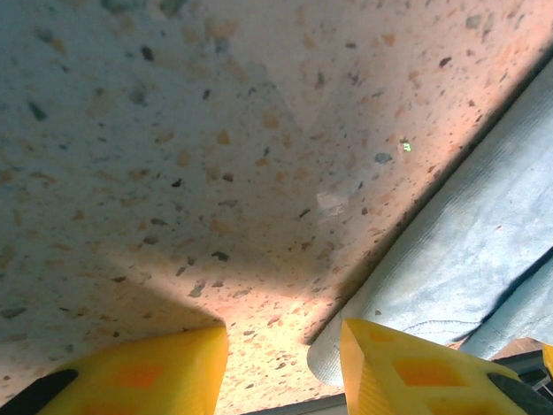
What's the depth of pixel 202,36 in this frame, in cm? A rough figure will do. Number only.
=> 4
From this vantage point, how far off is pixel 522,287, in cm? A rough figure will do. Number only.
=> 14
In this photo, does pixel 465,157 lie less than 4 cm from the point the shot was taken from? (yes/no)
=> No.
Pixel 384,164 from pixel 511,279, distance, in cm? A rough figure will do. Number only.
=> 10
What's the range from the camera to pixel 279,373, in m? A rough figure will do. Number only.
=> 0.12
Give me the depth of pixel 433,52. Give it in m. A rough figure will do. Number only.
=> 0.06
